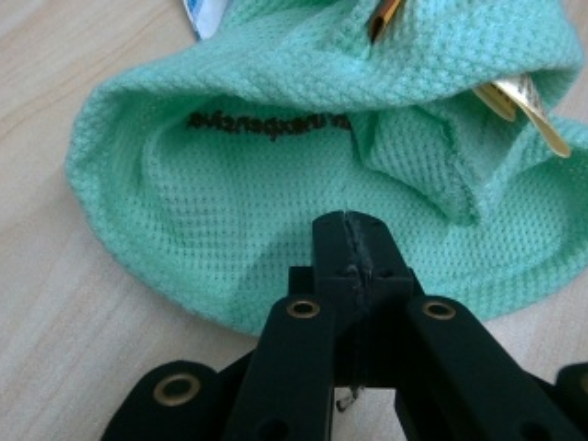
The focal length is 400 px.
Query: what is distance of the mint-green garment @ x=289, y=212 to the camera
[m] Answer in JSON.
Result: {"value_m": 0.111}
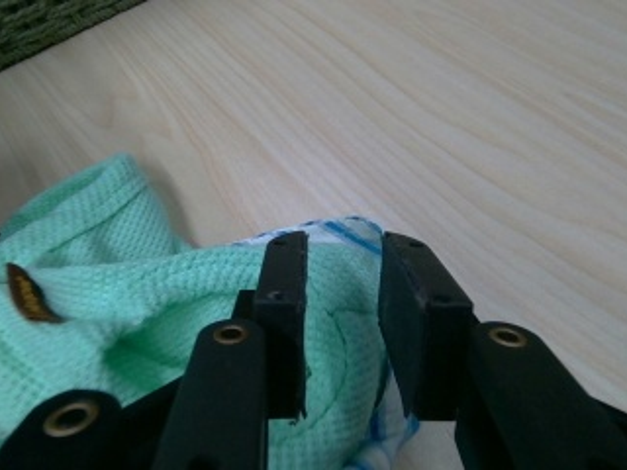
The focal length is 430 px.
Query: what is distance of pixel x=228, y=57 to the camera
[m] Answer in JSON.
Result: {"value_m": 0.245}
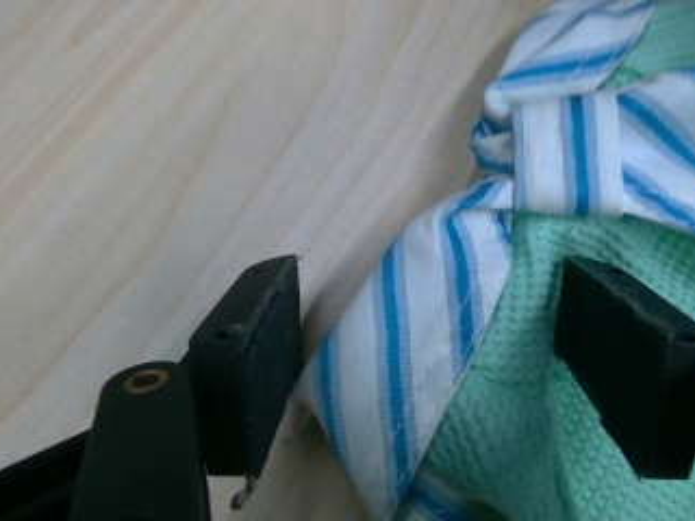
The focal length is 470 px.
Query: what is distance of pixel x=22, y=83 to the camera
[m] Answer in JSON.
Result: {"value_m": 0.138}
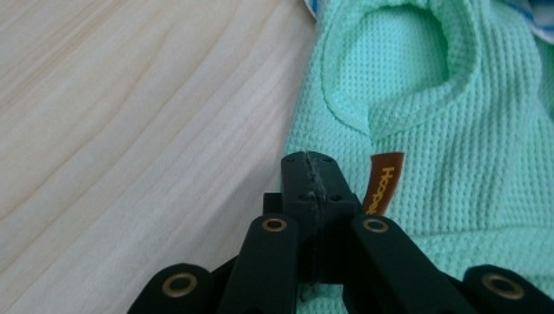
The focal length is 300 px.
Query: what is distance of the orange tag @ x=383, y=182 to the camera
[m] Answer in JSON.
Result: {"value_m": 0.099}
